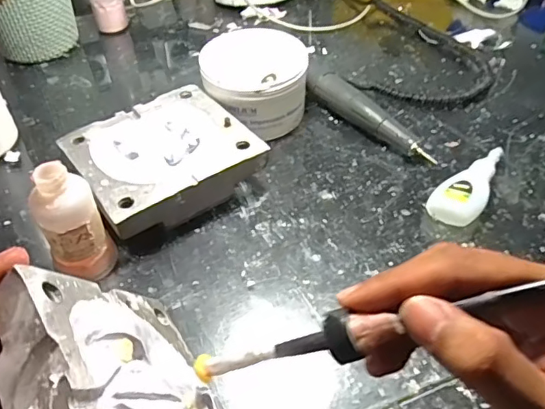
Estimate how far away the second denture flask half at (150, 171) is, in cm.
40.4
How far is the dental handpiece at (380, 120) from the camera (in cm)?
45.1
